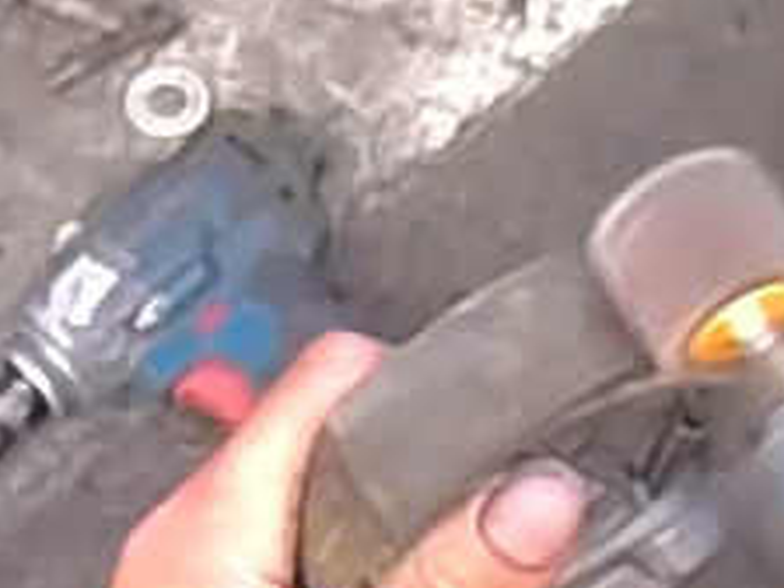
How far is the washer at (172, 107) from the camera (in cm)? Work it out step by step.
Opposite edges: (121, 104), (212, 103)
Physical size ≈ 3.8 cm
Apparent size = sqrt((212 - 121)^2 + (104 - 103)^2) = 91 px
Focal length ≈ 2050 px
Depth = focal length * physical size / apparent size = 2050 * 3.8 / 91 = 85.6 cm
